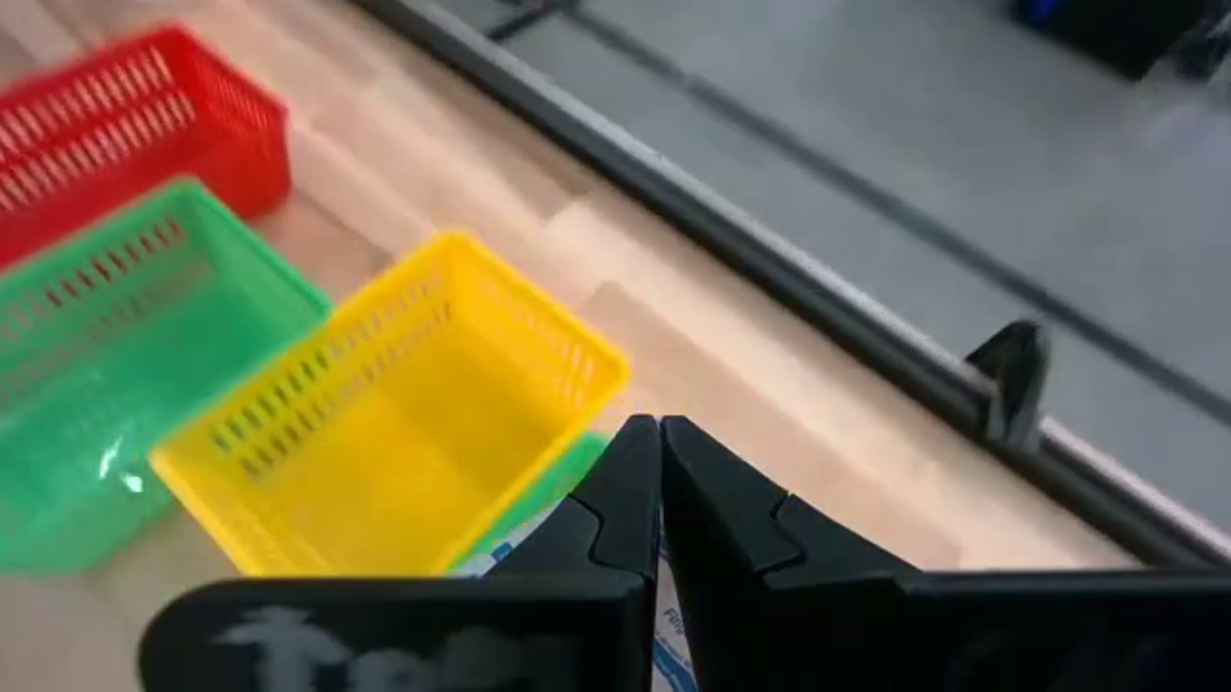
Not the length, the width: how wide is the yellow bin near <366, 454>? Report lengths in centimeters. 15.5 cm or so.
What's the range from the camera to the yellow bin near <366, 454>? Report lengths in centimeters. The depth is 29.1 cm.
